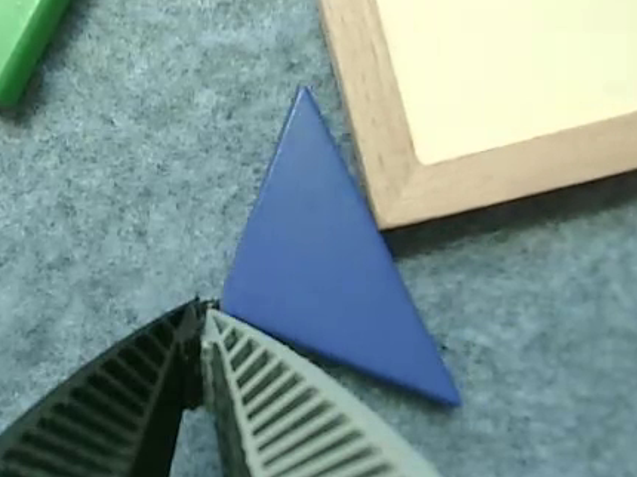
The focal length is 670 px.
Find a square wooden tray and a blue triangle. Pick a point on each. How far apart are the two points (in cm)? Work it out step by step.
Square wooden tray: at (511, 8), depth ≈ 12.8 cm
Blue triangle: at (314, 280), depth ≈ 12.4 cm
Difference across the image ≈ 6.4 cm
Depth difference = 12.8 - 12.4 = 0.4 cm
Straight-line distance = √(difference across the image² + depth difference²) = √(6.4² + 0.4²) = 6.4 cm
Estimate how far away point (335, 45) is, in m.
0.127
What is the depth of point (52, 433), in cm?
9.4
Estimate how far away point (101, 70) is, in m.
0.142
